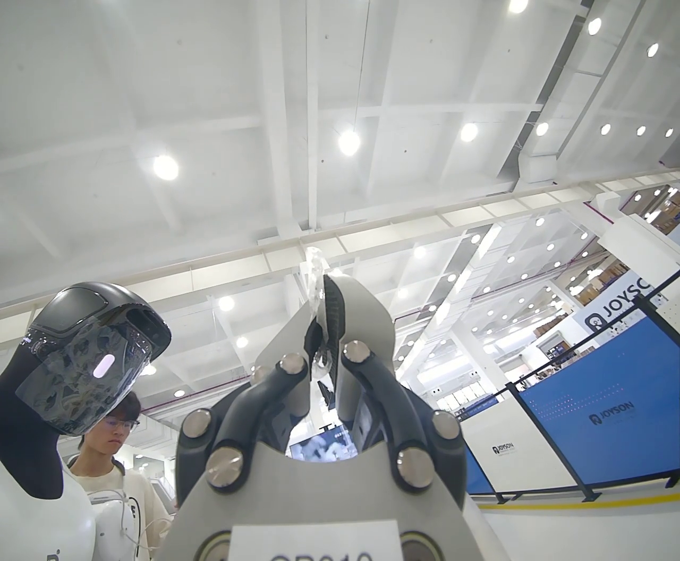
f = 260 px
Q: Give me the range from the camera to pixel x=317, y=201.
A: Looks like 465.0 centimeters.
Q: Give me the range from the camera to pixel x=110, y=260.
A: Looks like 404.1 centimeters.
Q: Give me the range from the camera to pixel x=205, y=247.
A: Looks like 439.7 centimeters.
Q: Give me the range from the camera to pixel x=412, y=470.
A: Looks like 7.1 centimeters.
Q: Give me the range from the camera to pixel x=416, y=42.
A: Looks like 335.6 centimeters.
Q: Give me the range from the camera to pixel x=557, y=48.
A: Looks like 375.8 centimeters.
